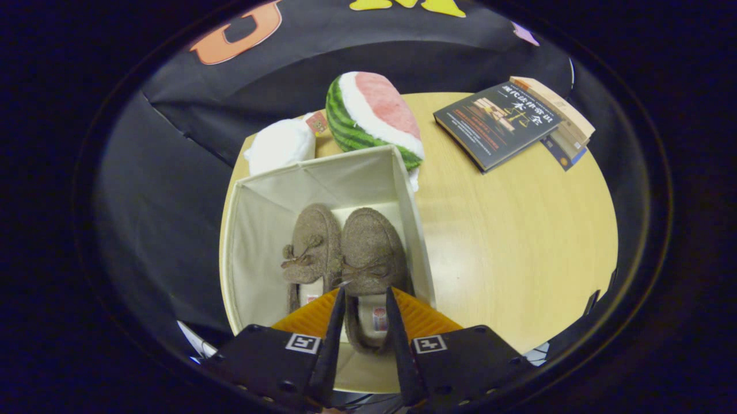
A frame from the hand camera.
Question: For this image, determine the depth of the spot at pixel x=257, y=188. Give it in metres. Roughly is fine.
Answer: 0.21 m

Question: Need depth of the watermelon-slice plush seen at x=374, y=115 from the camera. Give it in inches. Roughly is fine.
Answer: 9 in

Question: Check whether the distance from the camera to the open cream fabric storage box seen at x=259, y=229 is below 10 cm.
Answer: no

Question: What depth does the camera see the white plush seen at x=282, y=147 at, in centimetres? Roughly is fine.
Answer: 29 cm

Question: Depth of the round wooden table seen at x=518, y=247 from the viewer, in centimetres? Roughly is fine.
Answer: 24 cm

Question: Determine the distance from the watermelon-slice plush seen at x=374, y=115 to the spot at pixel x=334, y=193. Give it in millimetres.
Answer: 143 mm

